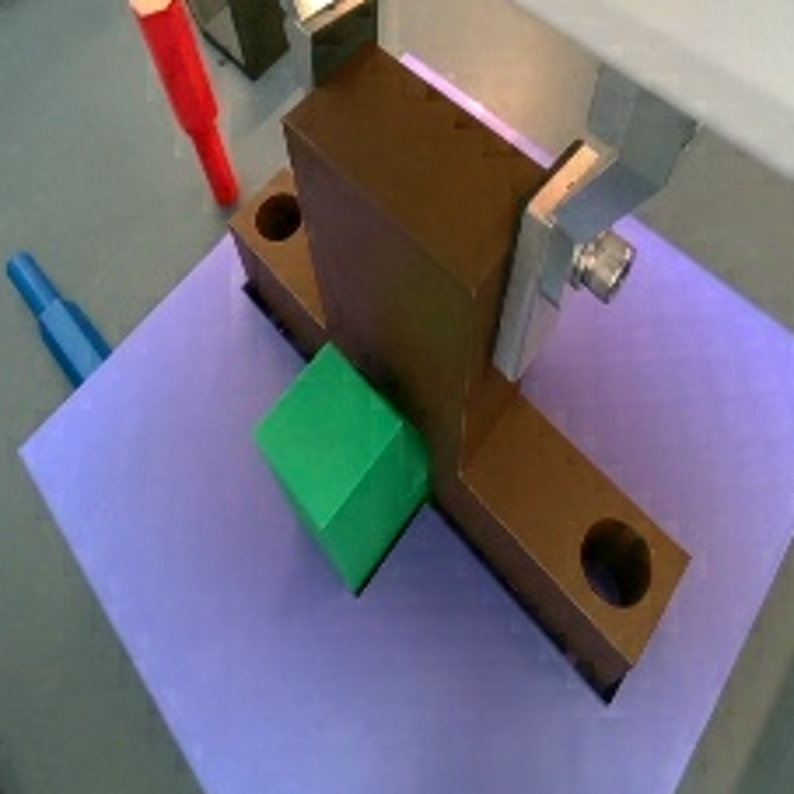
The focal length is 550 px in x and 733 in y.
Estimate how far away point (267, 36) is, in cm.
36.5
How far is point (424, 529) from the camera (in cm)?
19.3
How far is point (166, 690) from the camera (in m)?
0.179
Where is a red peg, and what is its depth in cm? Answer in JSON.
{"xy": [162, 12], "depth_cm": 24.6}
